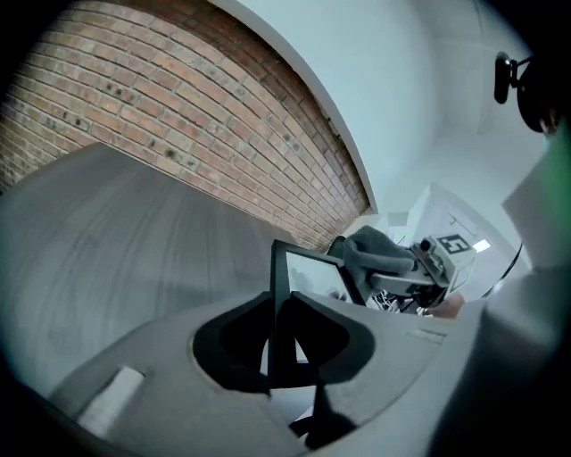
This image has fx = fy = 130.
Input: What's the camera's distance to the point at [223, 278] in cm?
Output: 32.8 centimeters
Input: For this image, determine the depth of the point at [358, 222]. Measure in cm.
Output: 133.3 centimeters
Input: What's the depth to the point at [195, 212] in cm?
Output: 44.0 centimeters
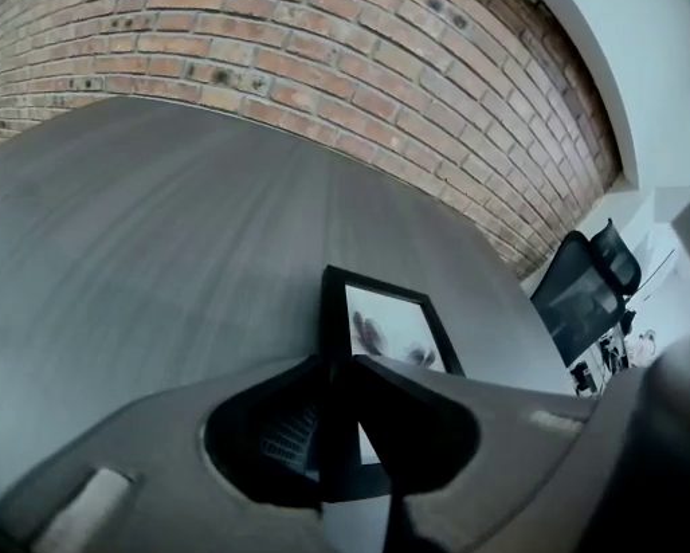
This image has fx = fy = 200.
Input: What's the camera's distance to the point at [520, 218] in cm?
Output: 64.5 centimeters
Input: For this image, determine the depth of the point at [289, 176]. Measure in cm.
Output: 27.9 centimeters
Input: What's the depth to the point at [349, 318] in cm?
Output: 14.9 centimeters
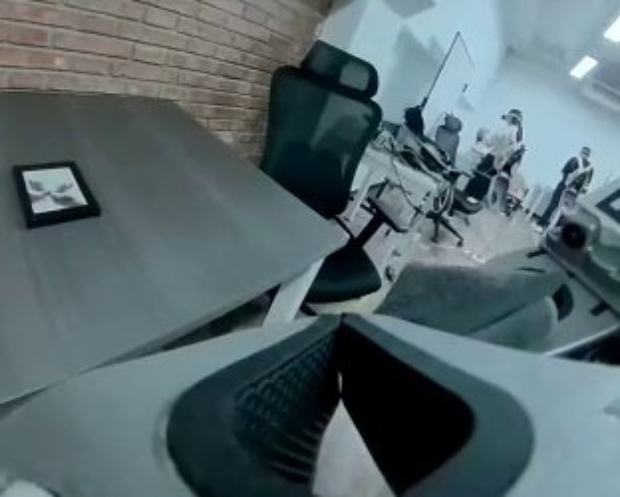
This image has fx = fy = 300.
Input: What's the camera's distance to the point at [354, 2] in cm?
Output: 107.4 centimeters
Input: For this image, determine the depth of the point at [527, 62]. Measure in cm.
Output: 322.2 centimeters
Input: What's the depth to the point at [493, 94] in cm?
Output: 363.1 centimeters
